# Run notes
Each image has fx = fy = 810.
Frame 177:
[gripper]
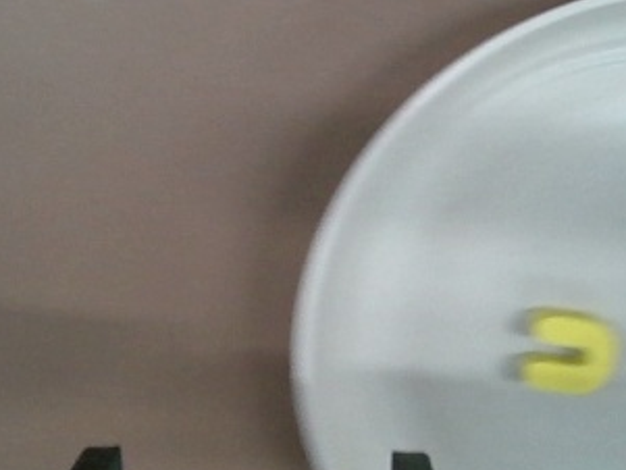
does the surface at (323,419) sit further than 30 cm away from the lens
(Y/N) N.
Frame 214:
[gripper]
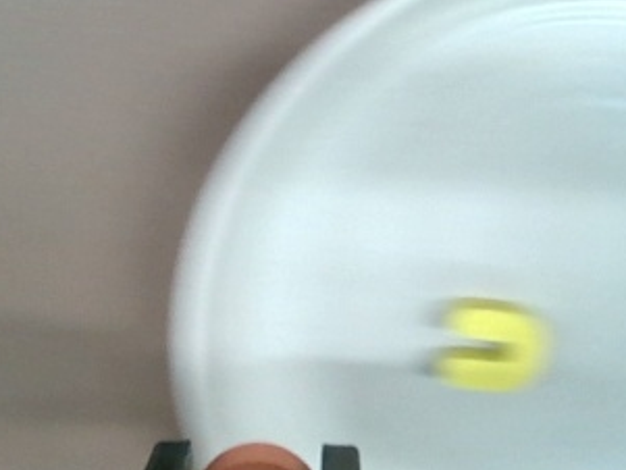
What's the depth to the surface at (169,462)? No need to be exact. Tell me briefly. Looks like 15 cm.
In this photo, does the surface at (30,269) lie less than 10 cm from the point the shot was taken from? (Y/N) N.
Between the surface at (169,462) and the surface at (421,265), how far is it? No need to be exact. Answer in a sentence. I get 9 cm.
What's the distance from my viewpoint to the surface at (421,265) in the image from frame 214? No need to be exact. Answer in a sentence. It's 21 cm away.
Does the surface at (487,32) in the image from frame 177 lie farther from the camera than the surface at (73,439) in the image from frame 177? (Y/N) N.
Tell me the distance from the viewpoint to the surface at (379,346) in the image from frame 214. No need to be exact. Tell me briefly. About 22 cm from the camera.
